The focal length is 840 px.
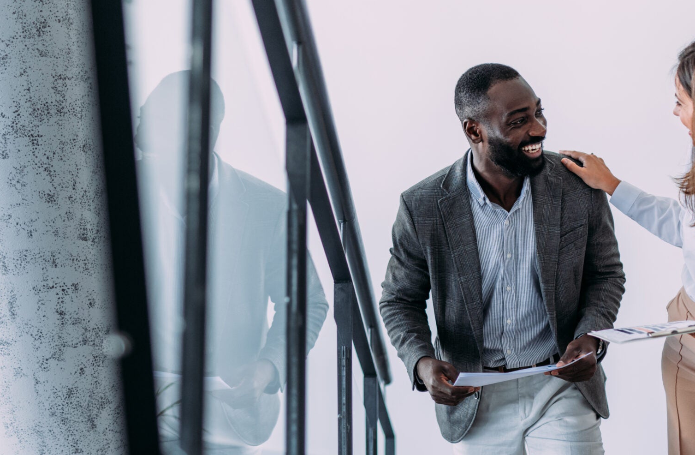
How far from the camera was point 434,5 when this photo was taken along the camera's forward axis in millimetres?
4060

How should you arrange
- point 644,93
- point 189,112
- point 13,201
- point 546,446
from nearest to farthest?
point 189,112, point 13,201, point 546,446, point 644,93

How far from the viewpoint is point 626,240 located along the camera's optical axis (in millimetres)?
3957

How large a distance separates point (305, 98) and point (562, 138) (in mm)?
2758

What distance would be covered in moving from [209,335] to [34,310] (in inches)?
13.6

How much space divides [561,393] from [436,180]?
24.9 inches

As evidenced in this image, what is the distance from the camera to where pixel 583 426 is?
2015 millimetres

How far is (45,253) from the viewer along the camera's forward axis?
1141 millimetres

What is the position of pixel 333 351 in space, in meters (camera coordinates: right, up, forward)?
(-0.03, -0.28, 1.89)

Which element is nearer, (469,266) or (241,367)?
(241,367)

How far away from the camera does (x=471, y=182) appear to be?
222 centimetres

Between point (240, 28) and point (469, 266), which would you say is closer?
point (240, 28)

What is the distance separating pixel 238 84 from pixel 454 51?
118 inches

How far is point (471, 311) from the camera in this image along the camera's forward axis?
211cm

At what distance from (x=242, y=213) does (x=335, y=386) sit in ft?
2.50

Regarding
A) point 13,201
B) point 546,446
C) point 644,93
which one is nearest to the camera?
point 13,201

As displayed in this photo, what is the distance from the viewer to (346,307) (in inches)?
79.3

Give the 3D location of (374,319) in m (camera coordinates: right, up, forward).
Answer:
(0.08, -0.25, 2.29)

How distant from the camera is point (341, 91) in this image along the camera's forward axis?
421 cm

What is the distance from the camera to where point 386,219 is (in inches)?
167

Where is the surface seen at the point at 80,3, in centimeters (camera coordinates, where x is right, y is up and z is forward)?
(-36, 30, 113)

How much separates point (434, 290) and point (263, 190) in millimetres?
913
